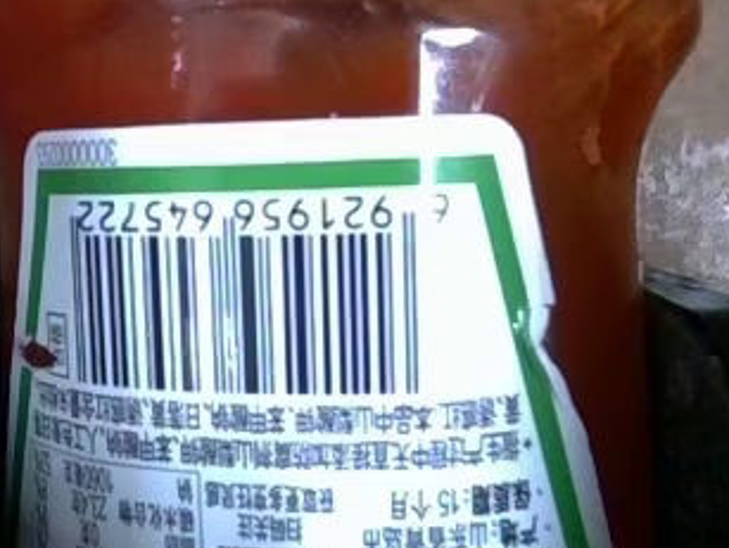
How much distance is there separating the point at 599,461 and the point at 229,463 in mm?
28

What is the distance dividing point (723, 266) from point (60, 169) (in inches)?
3.34

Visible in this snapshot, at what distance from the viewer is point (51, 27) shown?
0.065 meters

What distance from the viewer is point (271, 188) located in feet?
0.210

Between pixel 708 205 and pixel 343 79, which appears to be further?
pixel 708 205

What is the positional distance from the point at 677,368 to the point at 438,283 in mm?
25

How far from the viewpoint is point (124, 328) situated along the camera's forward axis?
2.60 inches

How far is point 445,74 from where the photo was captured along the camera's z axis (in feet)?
0.215

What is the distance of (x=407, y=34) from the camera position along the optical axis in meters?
0.065

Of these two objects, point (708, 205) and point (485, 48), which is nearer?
point (485, 48)

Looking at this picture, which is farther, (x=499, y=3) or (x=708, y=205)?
(x=708, y=205)

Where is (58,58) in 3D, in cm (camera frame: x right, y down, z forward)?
(-2.2, -1.6, 6.6)

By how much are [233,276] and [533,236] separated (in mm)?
22

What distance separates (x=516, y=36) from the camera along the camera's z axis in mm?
67

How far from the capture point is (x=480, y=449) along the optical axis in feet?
0.227

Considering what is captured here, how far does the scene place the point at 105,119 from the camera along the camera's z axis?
6.5cm

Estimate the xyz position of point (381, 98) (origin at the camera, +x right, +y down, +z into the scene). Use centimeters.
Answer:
(0.1, -1.2, 6.5)

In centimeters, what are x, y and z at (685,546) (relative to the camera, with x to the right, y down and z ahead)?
(2.4, 2.1, 7.9)

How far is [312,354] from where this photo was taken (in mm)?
65

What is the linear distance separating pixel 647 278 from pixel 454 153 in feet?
0.102
